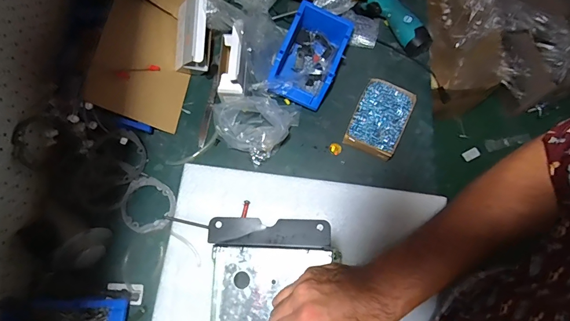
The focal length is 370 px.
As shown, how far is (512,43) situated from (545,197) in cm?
107.9

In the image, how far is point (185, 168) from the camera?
0.73 m

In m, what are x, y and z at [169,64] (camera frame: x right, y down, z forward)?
(-0.235, -0.195, 0.748)

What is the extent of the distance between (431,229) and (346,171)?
1.225ft

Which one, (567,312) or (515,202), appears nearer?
(567,312)

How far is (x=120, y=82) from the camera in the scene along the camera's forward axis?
682 millimetres

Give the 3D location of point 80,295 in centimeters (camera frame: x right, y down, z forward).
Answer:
(-34.8, 23.1, 62.8)

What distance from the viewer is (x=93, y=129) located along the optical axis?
679 millimetres

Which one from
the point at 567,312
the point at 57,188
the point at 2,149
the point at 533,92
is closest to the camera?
the point at 567,312

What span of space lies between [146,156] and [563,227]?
0.66 m

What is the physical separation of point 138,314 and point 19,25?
535 mm

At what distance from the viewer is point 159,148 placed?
745 millimetres

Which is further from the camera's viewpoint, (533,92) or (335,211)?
(533,92)

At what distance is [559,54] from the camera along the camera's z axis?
1.23m

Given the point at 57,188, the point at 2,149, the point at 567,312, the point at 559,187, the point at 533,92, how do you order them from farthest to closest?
the point at 533,92
the point at 57,188
the point at 2,149
the point at 559,187
the point at 567,312

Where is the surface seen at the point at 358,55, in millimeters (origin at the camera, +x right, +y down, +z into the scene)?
(157, -225, 787)

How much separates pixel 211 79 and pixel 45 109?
1.023 ft

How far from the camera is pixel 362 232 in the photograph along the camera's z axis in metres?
0.68

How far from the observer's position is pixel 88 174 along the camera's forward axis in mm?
687

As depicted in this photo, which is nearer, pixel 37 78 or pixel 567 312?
pixel 567 312

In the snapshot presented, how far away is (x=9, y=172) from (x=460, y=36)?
131.5 cm

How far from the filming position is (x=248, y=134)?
72.6 centimetres

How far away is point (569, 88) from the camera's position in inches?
50.85
